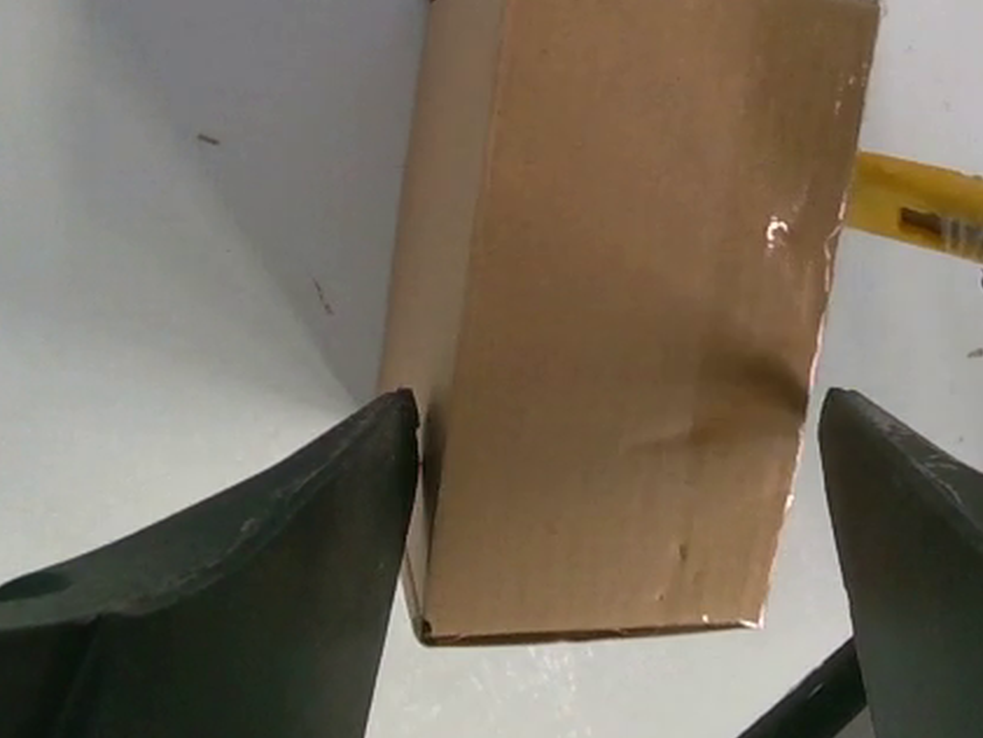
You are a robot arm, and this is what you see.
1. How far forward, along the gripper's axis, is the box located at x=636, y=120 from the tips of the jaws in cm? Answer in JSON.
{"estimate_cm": 2}
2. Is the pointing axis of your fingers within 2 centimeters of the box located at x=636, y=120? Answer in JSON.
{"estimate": false}
